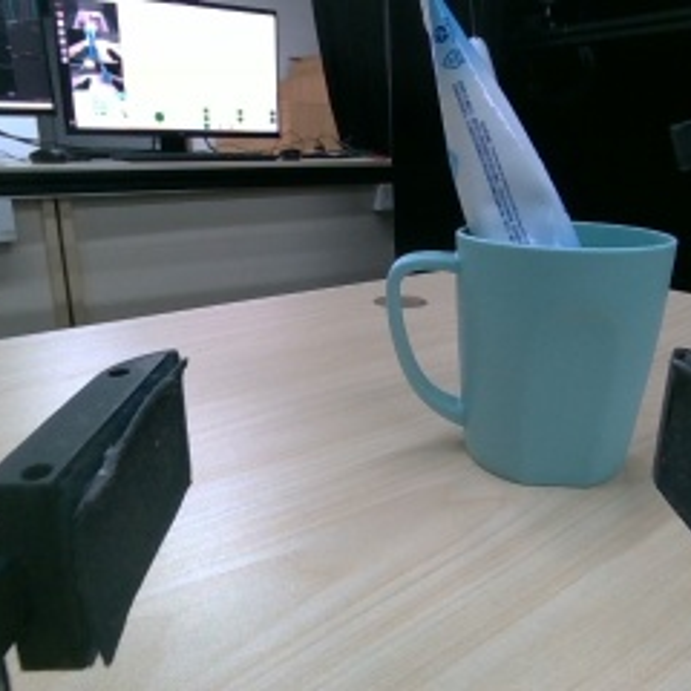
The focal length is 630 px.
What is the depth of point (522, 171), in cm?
25.7
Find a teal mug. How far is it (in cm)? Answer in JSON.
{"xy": [559, 306], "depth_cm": 23.5}
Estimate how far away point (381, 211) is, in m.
1.902
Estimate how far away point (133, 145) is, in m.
1.777
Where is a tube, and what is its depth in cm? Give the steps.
Location: (513, 208)
Endpoints: (448, 149), (515, 115)
Apparent span = sqrt((515 - 448)^2 + (149 - 115)^2) = 75 px
Real span: about 3.0 cm
Distance = focal length * real span / apparent span = 630 * 3.0 / 75 = 25.2 cm
